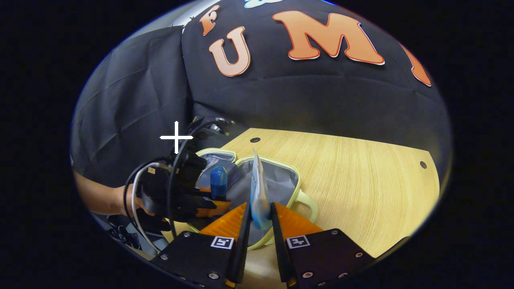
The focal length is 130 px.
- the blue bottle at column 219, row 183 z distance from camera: 23.5 cm
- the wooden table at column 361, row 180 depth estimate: 28.6 cm
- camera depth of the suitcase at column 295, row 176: 31.3 cm
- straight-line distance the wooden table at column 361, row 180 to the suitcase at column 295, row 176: 22.0 cm
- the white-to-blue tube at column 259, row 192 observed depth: 11.9 cm
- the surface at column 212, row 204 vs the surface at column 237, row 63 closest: the surface at column 212, row 204
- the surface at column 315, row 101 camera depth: 45.8 cm
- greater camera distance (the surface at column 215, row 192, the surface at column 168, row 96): the surface at column 168, row 96
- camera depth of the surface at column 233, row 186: 35.9 cm
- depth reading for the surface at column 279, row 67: 42.2 cm
